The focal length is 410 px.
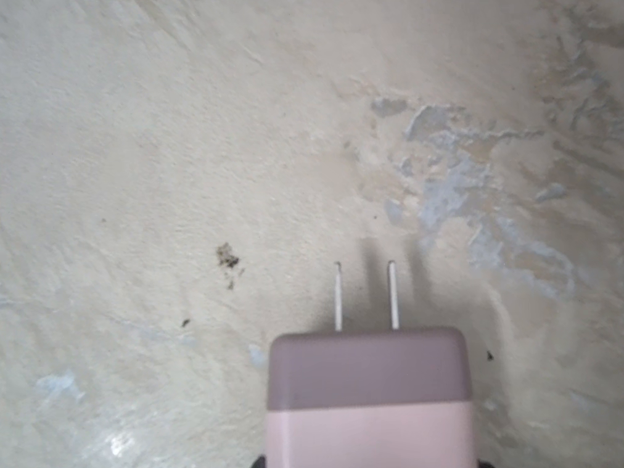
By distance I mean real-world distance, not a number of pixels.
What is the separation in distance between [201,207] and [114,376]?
4.9 centimetres

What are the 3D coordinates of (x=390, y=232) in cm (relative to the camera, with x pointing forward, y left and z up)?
(11.8, -2.3, 0.0)

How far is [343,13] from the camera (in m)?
0.15

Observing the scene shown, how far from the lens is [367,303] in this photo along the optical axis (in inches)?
4.43

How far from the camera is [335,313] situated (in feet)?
0.37

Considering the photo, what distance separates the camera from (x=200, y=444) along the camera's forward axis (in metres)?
0.11

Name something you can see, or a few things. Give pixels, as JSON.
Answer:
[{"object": "dusty pink plug", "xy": [369, 449]}]

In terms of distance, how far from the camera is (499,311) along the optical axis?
0.346 ft

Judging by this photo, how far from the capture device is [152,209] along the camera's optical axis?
133 mm

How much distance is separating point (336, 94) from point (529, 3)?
0.239 feet

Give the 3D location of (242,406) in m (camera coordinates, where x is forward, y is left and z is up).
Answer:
(0.110, 0.017, -0.042)

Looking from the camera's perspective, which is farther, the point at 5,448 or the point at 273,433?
the point at 5,448

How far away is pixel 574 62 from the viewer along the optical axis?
12.5 cm

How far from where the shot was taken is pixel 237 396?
11.1 centimetres

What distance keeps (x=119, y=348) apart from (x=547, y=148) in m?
0.13

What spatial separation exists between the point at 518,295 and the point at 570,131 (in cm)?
5.2

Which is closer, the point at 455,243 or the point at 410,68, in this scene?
the point at 455,243
